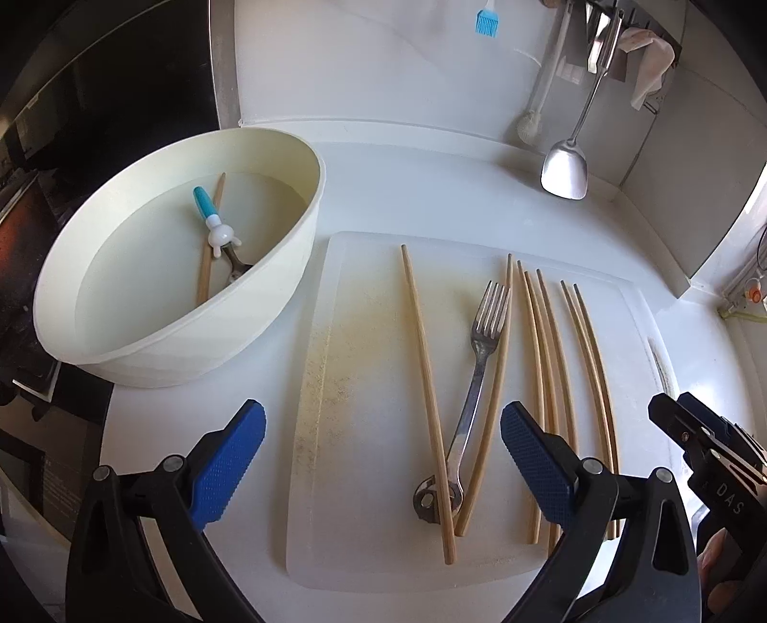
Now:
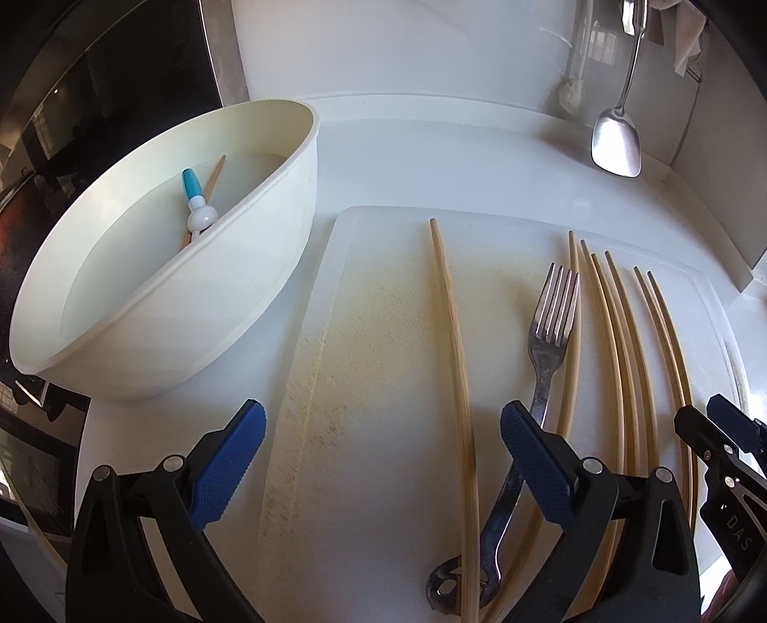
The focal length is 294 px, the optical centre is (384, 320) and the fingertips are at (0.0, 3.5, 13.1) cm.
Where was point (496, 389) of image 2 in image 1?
[449, 366]
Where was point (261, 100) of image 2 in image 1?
[264, 129]
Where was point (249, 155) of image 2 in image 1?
[247, 175]
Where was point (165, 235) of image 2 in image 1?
[176, 243]
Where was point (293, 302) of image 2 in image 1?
[300, 304]
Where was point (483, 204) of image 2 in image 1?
[442, 230]
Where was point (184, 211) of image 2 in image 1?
[197, 225]
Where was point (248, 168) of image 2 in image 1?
[249, 188]
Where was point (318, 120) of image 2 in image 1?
[325, 167]
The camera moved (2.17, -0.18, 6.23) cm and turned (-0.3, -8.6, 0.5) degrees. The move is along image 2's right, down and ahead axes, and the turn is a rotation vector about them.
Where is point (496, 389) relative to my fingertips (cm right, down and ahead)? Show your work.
Match in image 1: (449, 366)
Lens distortion: too large to triangulate
Depth by eye ≈ 12.2 cm
Right of the camera ≈ 5.0 cm
Down from the camera ≈ 3.1 cm
Offset = (right, down, depth) - fingertips = (5.0, 3.1, 12.2) - (0.0, 3.5, 13.1) = (5.0, -0.4, -0.9) cm
Would the fingertips close on that exact spot? maybe
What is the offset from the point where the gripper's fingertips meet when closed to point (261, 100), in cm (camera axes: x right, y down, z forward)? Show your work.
Match in image 1: (264, 129)
Lens distortion: too large to triangulate
Depth by eye ≈ 19.2 cm
Right of the camera ≈ -11.1 cm
Down from the camera ≈ -19.8 cm
Offset = (right, down, depth) - fingertips = (-11.1, -19.8, 19.2) - (0.0, 3.5, 13.1) = (-11.1, -23.3, 6.1) cm
Would the fingertips close on that exact spot? no
